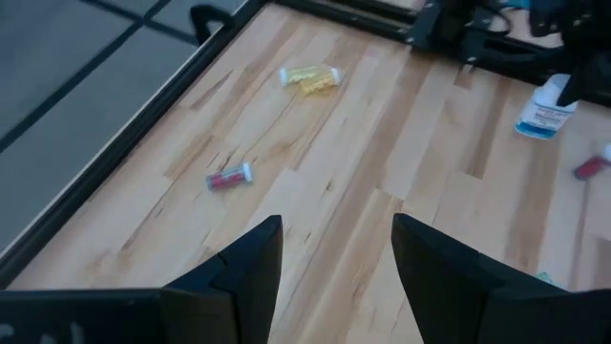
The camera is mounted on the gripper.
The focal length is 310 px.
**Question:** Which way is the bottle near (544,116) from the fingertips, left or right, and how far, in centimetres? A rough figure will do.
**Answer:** Right: 29 centimetres.

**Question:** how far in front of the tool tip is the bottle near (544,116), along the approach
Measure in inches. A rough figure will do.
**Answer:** 12 inches.

